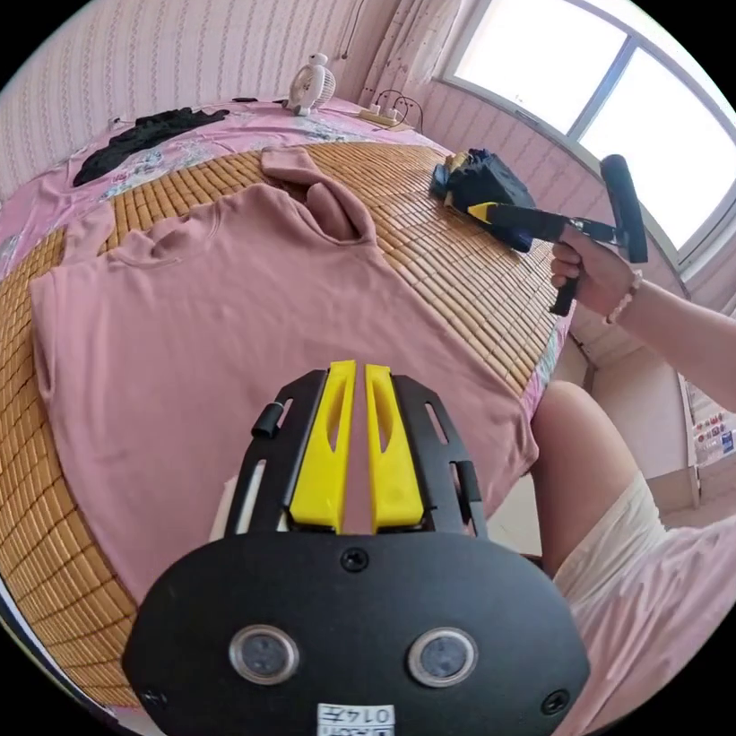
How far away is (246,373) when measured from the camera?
28.6 cm

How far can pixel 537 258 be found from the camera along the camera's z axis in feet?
2.364

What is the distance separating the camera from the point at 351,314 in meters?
0.370

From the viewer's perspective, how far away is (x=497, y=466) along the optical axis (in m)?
0.344

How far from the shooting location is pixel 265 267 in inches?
14.37

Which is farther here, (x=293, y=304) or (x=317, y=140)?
(x=317, y=140)

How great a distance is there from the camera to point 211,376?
0.886 feet

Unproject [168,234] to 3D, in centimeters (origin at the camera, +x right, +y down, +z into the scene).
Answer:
(-34.2, -22.7, 31.4)

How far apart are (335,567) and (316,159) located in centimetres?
91.0

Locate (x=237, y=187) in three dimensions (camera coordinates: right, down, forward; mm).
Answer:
(-309, -425, 458)

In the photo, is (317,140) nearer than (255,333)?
No

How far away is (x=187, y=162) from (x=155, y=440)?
0.795 m

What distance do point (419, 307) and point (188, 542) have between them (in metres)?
0.452

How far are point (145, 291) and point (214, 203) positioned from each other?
9.01 inches

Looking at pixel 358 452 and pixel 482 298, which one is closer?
pixel 358 452

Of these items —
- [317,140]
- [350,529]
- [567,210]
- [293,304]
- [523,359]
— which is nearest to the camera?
[350,529]

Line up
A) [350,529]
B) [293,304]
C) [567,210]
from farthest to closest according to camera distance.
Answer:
[567,210], [293,304], [350,529]

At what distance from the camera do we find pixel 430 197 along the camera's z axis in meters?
0.672

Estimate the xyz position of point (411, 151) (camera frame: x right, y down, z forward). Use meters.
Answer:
(0.207, -0.991, 0.896)

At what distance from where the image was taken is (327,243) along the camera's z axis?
0.425 meters

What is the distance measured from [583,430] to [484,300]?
32.6 centimetres

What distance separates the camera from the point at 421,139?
1.071 metres

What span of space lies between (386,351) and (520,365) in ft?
0.951
